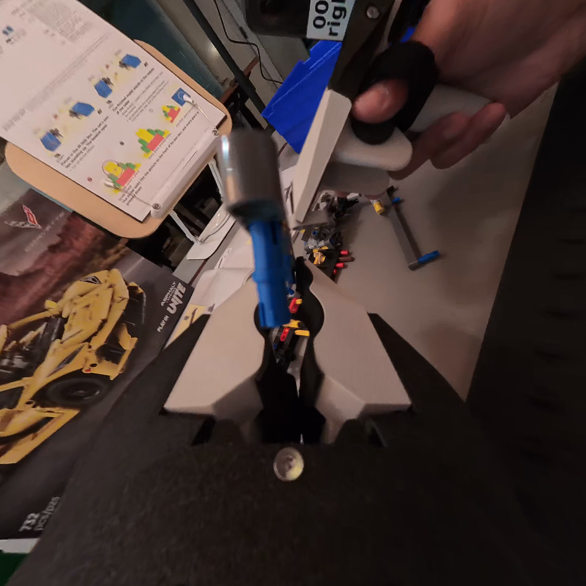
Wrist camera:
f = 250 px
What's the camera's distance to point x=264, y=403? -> 72 millimetres
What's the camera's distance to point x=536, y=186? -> 160 millimetres
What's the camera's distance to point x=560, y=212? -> 138 millimetres
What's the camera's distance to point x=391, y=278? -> 209 millimetres
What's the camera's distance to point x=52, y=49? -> 417 millimetres
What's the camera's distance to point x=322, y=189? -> 164 millimetres
